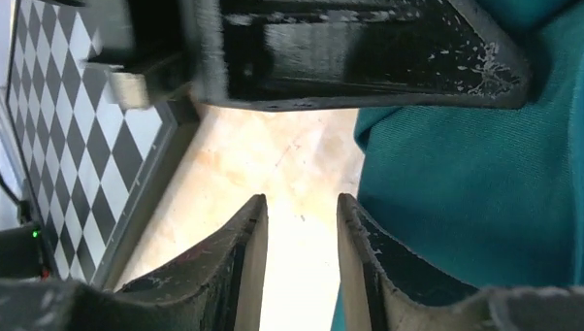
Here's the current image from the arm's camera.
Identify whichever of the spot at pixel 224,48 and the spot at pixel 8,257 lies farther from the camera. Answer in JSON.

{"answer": "spot at pixel 8,257"}

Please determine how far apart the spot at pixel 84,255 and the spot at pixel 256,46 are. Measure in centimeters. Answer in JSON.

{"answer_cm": 32.4}

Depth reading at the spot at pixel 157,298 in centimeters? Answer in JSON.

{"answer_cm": 6.5}

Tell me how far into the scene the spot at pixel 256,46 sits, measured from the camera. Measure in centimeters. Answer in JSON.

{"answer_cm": 10.8}

